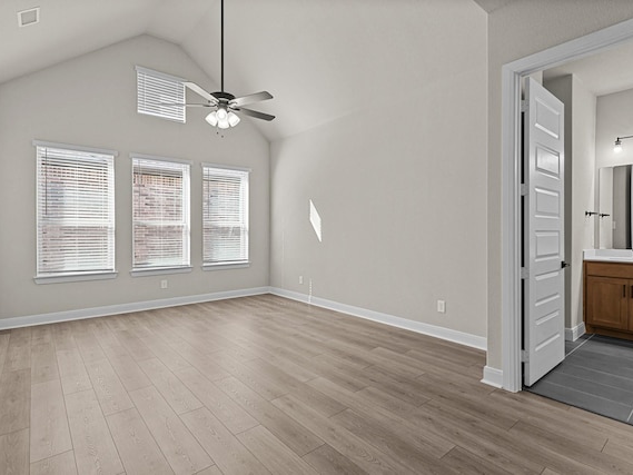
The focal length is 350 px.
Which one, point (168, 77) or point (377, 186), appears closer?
point (377, 186)

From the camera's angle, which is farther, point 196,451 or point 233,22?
point 233,22

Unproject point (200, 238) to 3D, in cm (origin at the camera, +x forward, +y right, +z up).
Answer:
(623, -205, -2)

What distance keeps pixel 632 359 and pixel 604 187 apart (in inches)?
90.9

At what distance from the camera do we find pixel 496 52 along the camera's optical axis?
2.82 metres

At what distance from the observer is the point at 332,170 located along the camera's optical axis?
5.63 m

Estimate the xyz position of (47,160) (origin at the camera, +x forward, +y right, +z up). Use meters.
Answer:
(4.83, -3.70, 1.06)

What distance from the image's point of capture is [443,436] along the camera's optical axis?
7.12ft

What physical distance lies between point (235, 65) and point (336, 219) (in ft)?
9.74

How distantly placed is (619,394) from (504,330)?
0.99m

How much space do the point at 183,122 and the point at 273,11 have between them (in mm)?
2479

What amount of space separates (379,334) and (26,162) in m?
5.13

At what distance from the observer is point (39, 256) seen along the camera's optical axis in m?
4.79

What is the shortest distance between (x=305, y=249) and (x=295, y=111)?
7.69ft

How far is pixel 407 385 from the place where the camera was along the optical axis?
2.89m

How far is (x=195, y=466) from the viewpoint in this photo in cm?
190

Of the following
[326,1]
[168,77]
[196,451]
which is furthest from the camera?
[168,77]

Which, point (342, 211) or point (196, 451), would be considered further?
point (342, 211)

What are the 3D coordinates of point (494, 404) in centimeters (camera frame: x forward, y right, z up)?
(257, 130, -122)

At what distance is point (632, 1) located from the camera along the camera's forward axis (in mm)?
2136

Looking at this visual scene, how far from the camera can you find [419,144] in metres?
4.31

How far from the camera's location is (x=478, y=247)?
3792 millimetres

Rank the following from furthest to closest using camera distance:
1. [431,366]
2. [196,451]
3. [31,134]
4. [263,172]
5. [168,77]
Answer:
[263,172] → [168,77] → [31,134] → [431,366] → [196,451]
